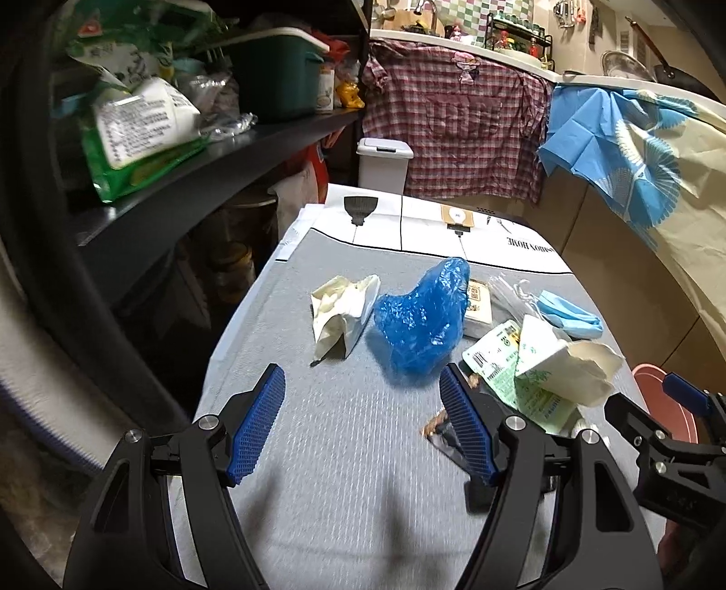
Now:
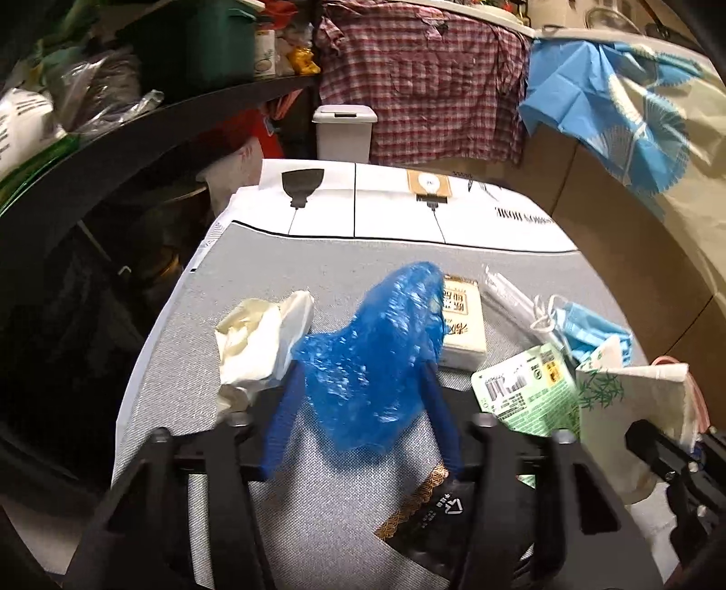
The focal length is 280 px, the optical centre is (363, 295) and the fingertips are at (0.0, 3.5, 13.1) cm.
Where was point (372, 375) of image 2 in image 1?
[429, 314]
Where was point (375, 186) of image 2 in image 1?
[416, 215]
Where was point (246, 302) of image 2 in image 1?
[336, 278]
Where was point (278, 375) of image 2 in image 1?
[361, 321]
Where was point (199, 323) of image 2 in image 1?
[294, 292]
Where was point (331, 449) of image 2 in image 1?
[390, 373]
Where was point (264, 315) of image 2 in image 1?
[345, 289]
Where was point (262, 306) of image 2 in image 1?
[345, 283]
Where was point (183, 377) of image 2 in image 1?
[284, 323]
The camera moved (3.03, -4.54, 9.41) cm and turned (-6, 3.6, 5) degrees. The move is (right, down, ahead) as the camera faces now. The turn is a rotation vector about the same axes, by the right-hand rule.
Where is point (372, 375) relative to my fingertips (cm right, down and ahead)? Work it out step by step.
Match in image 1: (429, 314)
Lens distortion: small
Without the rotation = (429, 314) rotated by (6, -3.6, -5) degrees = (411, 280)
Disparity in y = 280 - 375 = -95 px
Pixels from centre = 280 - 295 = -15 px
Depth = (focal length · move down - pixels from centre · move ahead) / disparity = (280 · (-4.54) - (-15) · 9.41) / (-95) = (-1271.2 - (-141.15)) / (-95) = -1130.05 / (-95) = 11.9 cm
Right of the camera = (x - centre x) · depth / focal length = (372 - 363) · 11.9 / 280 = 0.4 cm
Down from the camera = (y - centre y) · depth / focal length = (375 - 295) · 11.9 / 280 = 3.4 cm
From the fingertips = (right, down, depth) - fingertips = (0.4, 3.4, 11.9) - (0.0, 3.5, 13.1) = (0.4, -0.1, -1.2) cm
Would closing now pinch that exact spot? yes
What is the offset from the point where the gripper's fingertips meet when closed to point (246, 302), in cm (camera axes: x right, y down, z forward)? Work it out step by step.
Match in image 1: (336, 278)
Lens distortion: too large to triangulate
Estimated depth ≈ 16.5 cm
Right of the camera ≈ -7.4 cm
Down from the camera ≈ 0.5 cm
From the fingertips = (right, down, depth) - fingertips = (-7.4, 0.5, 16.5) - (0.0, 3.5, 13.1) = (-7.4, -3.0, 3.4) cm
Would closing now pinch that exact spot? no
